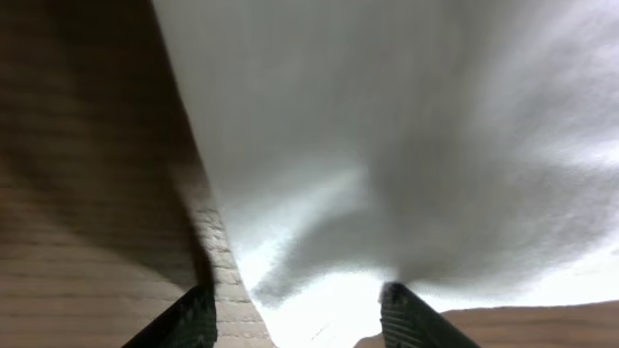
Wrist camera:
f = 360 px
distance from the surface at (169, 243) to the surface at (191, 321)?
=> 2.0 centimetres
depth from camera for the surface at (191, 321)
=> 7.5 centimetres
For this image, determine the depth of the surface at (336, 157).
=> 8.0 centimetres
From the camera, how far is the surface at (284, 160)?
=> 7.9 centimetres
